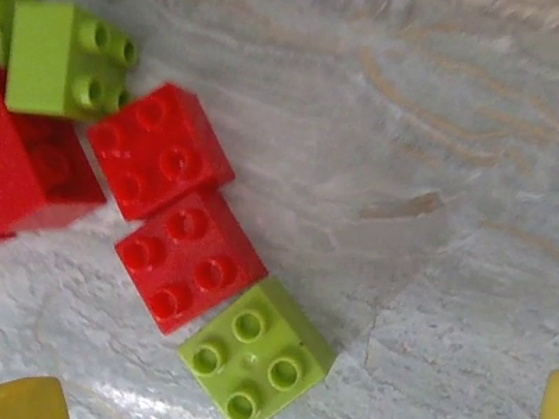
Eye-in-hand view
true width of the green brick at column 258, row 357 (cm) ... 3
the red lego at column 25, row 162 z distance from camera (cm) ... 15
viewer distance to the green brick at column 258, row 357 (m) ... 0.15
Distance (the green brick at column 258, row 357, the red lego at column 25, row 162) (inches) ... 3
